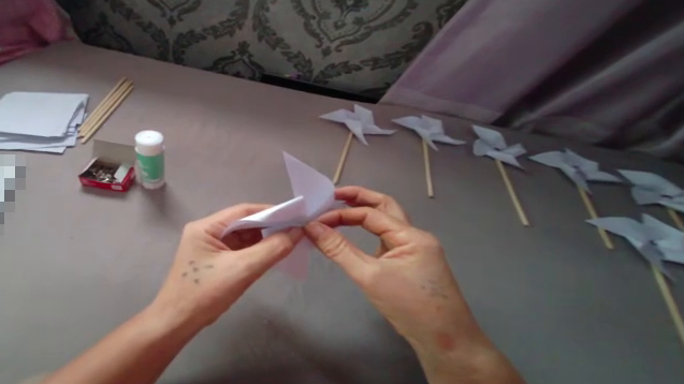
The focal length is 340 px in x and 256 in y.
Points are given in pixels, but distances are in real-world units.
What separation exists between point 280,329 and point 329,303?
2.27 inches

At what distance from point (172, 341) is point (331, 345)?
162 mm

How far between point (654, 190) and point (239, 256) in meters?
0.707

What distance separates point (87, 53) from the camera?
0.539 meters

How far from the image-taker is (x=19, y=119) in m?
0.327

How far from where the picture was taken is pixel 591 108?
2.422 ft

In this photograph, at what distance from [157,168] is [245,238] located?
163 mm

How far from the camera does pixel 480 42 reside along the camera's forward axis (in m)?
0.598

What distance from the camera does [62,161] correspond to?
1.131 ft

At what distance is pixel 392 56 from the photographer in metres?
0.716

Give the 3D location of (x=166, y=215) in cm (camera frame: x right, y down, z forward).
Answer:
(-19.0, 3.8, 35.0)

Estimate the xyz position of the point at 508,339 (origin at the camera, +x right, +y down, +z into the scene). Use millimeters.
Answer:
(136, 173, 405)

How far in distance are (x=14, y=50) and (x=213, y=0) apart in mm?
407

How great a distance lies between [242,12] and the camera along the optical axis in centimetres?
61.9

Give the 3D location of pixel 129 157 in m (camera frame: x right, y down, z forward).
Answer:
(-0.244, -0.050, 0.350)

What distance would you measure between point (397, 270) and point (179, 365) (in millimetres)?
198

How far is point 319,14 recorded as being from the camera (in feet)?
2.068

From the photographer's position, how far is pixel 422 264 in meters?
0.249
